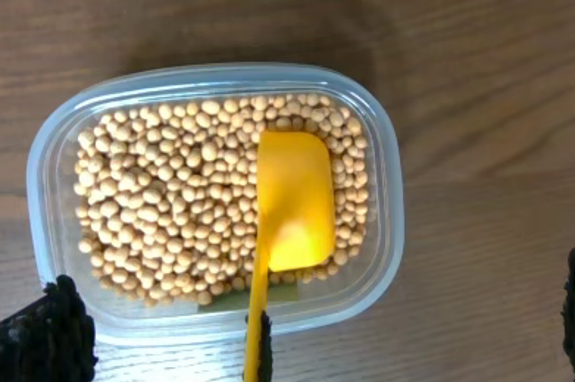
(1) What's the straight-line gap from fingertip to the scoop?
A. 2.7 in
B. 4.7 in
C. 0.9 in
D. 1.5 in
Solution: B. 4.7 in
